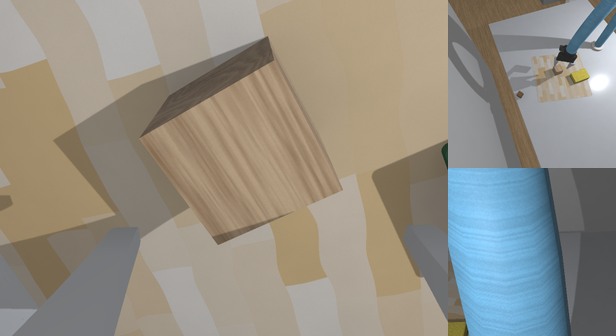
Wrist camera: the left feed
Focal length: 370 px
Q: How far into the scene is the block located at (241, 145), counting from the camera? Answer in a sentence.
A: The block located at (241, 145) sits about 119 mm away.
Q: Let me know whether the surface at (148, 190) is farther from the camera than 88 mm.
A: Yes
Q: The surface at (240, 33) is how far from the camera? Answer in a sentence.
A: It's about 151 mm away.
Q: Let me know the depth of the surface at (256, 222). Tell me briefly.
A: 133 mm from the camera.
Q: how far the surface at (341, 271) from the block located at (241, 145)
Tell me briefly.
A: Just about 120 mm.
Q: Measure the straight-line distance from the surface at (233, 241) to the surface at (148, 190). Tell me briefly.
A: Best guess: 53 mm.
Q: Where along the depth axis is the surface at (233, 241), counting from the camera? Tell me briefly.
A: 199 mm.
